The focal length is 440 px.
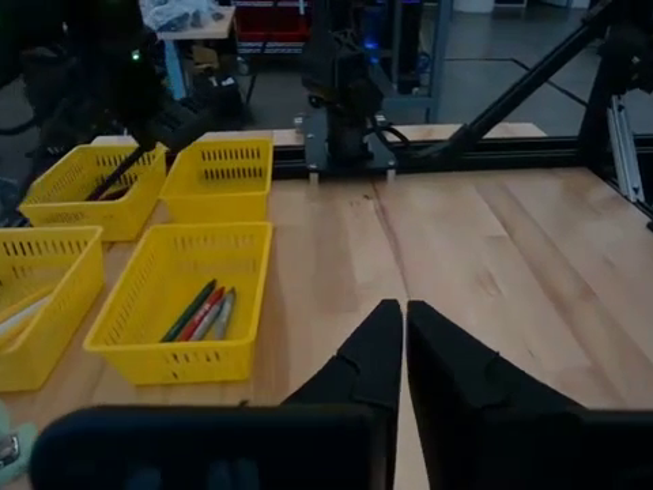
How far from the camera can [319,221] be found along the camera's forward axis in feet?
1.73

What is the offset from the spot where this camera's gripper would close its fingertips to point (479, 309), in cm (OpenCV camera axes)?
(12.1, 4.0, 28.9)

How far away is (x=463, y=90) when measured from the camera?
11.655ft

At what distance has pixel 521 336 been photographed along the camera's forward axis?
0.37 m

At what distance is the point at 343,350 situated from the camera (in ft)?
0.25

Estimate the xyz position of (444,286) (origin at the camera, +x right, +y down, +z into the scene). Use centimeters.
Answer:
(11.6, 4.1, 42.5)

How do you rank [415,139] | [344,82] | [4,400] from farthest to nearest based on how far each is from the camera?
[415,139] → [344,82] → [4,400]

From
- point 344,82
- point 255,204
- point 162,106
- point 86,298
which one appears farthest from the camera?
point 344,82

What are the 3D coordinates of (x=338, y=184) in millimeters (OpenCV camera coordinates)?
(17, -82, 600)

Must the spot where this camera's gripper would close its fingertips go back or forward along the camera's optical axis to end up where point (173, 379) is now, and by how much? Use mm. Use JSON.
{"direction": "forward", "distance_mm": 230}

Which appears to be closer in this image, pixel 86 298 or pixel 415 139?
pixel 86 298

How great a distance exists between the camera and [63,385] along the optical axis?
35.0 cm

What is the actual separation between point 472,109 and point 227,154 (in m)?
3.00

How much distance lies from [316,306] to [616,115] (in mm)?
499

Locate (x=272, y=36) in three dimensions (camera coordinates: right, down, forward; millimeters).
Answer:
(-421, -1667, 3574)

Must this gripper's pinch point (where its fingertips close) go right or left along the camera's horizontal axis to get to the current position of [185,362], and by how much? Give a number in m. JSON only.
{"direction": "left", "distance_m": 0.120}

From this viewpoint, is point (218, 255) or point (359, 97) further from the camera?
point (359, 97)

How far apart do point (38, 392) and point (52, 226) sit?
19.0 centimetres

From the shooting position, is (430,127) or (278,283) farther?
(430,127)

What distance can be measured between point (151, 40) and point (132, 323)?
24.9 cm

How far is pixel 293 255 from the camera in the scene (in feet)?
1.56

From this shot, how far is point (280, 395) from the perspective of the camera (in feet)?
1.10

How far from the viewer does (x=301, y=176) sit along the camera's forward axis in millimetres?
619

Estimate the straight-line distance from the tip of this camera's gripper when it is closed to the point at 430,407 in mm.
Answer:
29

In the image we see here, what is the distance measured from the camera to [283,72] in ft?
12.43

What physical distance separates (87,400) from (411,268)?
0.30m

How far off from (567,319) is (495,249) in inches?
4.47
